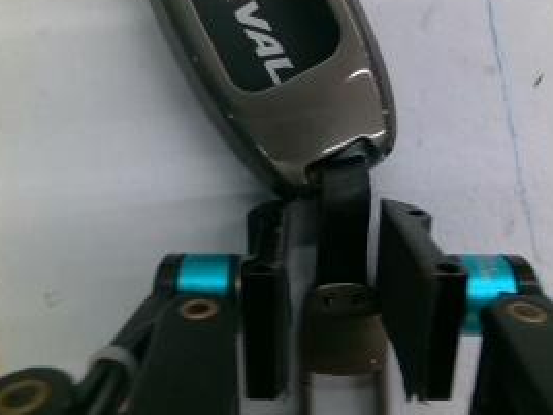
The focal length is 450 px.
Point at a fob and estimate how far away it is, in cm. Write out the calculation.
Pixel: (267, 32)
Edge pixels: (197, 93), (363, 20)
Span in pixels = √((363 − 197)² + (93 − 20)²) = 181 px
Actual span ≈ 4.0 cm
Distance = focal length × actual span ÷ span in pixels = 450 × 4.0 ÷ 181 = 9.9 cm
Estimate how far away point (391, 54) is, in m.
0.11
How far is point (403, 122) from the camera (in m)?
0.11
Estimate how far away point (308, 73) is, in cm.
9.7
